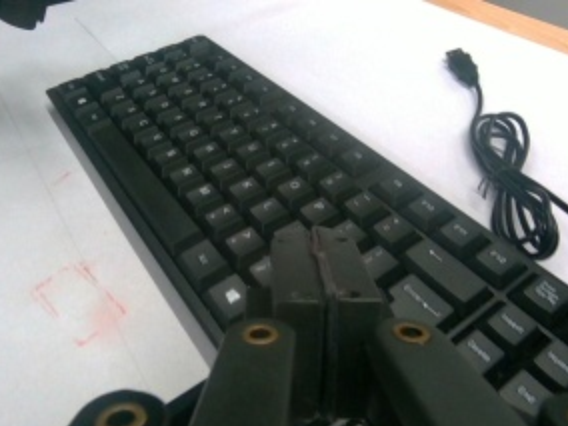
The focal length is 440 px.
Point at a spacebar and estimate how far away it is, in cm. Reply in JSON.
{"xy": [175, 227], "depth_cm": 20.0}
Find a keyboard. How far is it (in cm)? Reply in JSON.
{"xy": [227, 165], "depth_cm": 22.6}
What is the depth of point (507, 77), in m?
0.326
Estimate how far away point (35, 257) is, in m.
0.215
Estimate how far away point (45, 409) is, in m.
0.163
